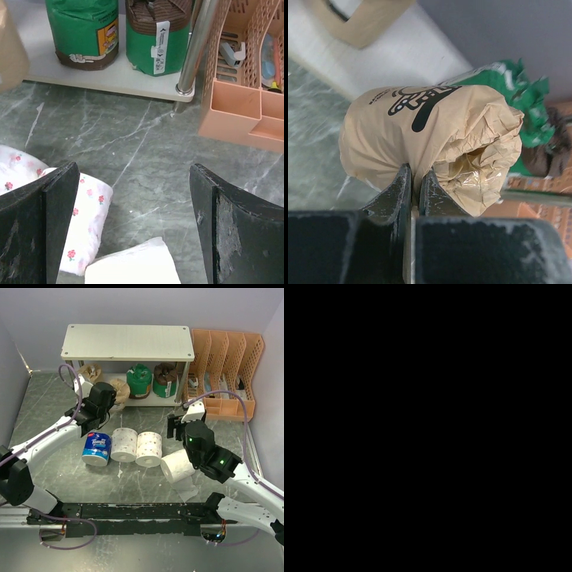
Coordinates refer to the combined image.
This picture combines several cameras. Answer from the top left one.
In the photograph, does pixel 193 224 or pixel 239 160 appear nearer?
pixel 193 224

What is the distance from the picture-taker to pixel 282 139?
0.453 metres

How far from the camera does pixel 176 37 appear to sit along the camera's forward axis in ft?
1.232

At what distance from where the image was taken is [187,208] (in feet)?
1.346

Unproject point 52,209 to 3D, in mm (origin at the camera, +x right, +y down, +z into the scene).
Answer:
(-38, 29, 105)

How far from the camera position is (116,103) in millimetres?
500

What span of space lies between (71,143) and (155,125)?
0.536ft

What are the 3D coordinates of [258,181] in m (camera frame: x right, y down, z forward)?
(0.208, 0.070, 0.437)

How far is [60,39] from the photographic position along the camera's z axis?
39.7cm

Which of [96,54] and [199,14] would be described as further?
[96,54]

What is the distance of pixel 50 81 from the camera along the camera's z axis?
447 millimetres

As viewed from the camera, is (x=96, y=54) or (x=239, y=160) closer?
(x=96, y=54)

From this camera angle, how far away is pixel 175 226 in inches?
15.65

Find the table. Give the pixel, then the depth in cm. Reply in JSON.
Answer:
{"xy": [133, 177], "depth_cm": 43.1}

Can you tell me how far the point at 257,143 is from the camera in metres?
0.454

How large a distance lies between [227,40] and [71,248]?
55.3 centimetres

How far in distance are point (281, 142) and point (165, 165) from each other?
8.31 inches

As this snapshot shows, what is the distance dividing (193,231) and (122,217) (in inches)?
4.59
